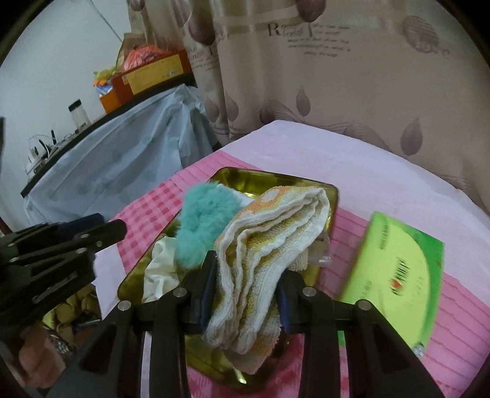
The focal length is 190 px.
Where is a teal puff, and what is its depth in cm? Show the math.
Pixel: (210, 206)
Edges: (175, 254), (223, 186)
Size in pixels = √((223 − 175)² + (254 − 186)²) = 83 px
True size ≈ 8.0 cm
Distance = focal length × true size ÷ size in pixels = 190 × 8.0 ÷ 83 = 18.3 cm
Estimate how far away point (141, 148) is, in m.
0.658
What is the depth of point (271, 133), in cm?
45.3
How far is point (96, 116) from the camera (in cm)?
71.5
